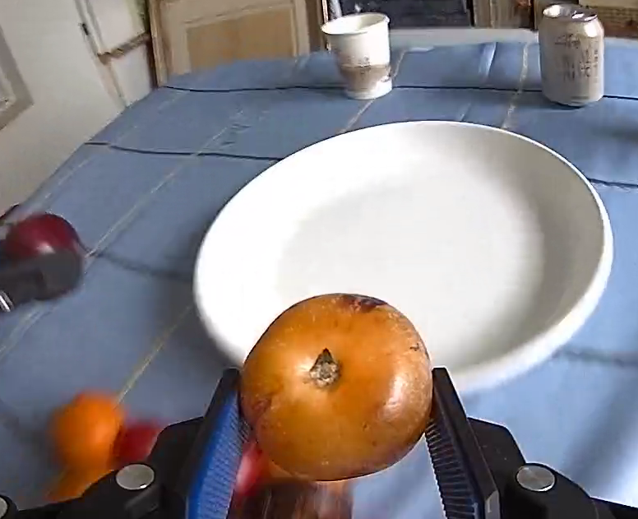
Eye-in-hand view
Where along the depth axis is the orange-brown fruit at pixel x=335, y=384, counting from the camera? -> 10.2cm or so.
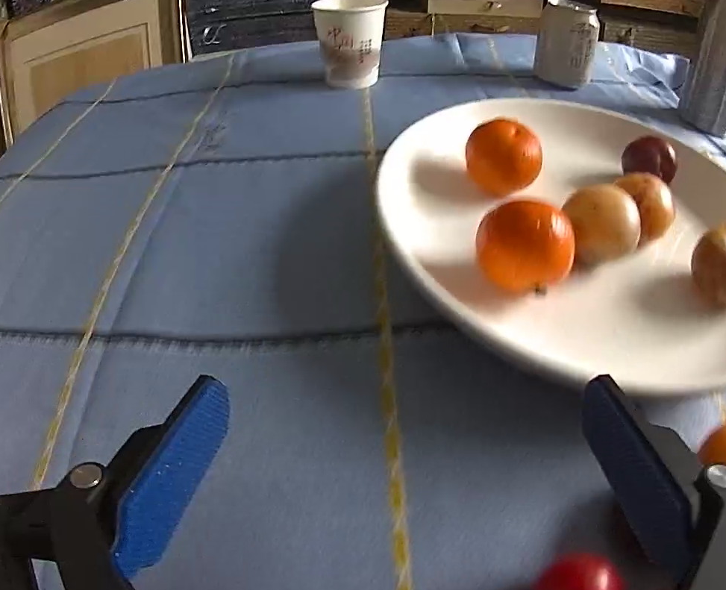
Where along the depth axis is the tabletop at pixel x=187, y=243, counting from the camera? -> 25.7cm or so.
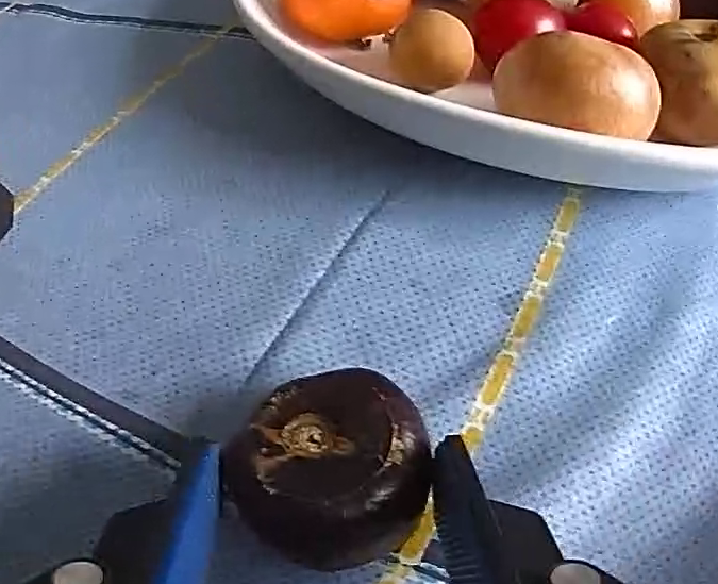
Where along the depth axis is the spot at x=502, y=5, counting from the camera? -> 19.7cm or so.
